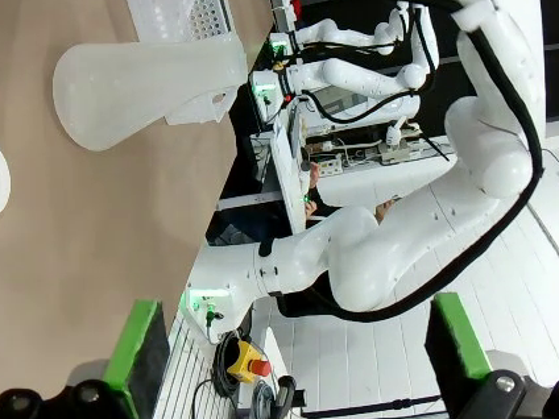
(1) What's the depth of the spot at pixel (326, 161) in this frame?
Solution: Somewhere near 535 cm.
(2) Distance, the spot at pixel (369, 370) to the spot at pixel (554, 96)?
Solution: ~359 cm
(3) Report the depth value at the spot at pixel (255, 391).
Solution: Around 109 cm.
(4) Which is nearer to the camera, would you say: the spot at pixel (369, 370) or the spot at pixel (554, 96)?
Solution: The spot at pixel (369, 370), by the look of it.
